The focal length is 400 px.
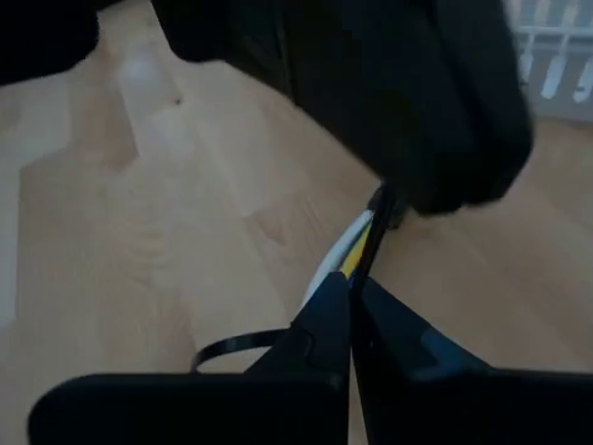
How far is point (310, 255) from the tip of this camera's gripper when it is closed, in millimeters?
69

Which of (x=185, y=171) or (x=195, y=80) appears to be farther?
(x=195, y=80)

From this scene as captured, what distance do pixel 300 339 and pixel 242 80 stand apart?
21.8cm

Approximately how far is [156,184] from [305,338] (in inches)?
6.89

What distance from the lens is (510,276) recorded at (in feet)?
0.508

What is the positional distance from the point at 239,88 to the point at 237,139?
0.044 metres

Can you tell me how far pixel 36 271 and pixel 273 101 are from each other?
0.156 m

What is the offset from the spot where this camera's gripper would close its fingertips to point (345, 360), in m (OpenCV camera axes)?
(-0.005, 0.003, -0.045)

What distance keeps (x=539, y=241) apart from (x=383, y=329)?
0.395ft

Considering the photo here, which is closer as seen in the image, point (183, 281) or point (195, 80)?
point (183, 281)

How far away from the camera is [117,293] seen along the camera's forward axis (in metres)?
0.187

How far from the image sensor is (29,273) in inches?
8.08

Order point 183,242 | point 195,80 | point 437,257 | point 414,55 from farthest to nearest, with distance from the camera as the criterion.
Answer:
point 195,80, point 183,242, point 437,257, point 414,55

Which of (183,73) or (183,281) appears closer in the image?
(183,281)

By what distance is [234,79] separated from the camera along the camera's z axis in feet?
0.842

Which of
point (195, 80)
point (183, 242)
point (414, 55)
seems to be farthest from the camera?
point (195, 80)

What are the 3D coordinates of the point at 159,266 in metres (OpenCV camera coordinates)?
(-0.064, 0.021, 0.191)

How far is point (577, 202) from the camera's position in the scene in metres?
0.166

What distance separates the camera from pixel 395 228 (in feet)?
0.578

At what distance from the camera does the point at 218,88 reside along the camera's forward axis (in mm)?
255

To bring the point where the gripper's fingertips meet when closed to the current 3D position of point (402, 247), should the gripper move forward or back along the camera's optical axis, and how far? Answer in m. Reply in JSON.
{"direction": "forward", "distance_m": 0.062}

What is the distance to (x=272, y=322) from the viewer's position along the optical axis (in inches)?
6.49

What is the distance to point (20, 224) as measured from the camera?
0.742 feet

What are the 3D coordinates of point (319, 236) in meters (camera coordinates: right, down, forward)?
(0.010, 0.006, 0.182)

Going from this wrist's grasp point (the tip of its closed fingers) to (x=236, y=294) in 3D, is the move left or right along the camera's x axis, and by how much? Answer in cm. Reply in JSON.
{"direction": "left", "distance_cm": 3.8}

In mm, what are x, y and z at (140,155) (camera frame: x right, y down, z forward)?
(-91, -39, 237)

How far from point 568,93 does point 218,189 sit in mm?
183
